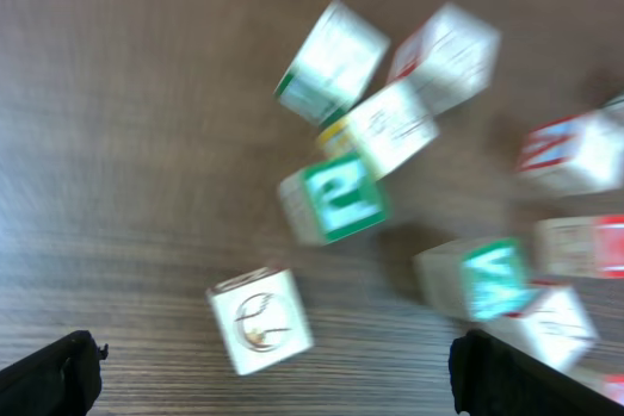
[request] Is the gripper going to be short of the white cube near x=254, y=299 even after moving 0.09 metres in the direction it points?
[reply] no
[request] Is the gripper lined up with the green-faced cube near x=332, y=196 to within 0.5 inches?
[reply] no
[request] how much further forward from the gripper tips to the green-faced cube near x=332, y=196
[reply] To be level with the green-faced cube near x=332, y=196, the gripper must still advance 65 millimetres.
